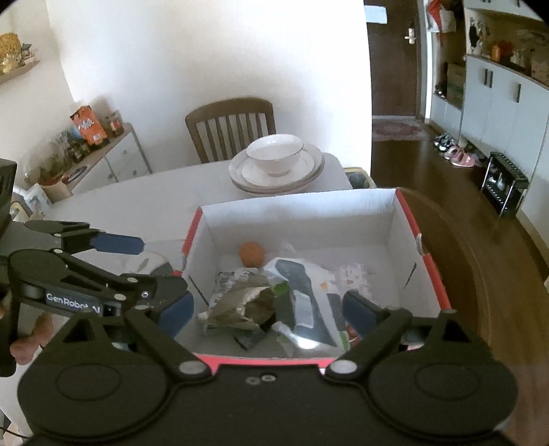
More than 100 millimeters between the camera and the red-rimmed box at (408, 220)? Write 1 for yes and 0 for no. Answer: 1
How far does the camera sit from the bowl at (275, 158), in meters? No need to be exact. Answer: Maybe 0.50 meters.
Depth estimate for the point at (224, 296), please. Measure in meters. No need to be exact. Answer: Depth: 0.30 meters.
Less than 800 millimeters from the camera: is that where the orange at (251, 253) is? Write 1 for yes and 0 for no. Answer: 1
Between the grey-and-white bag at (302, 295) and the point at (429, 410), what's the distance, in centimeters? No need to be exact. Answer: Somewhere around 18 centimeters.
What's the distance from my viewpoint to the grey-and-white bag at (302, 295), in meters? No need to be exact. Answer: Around 0.21 meters.
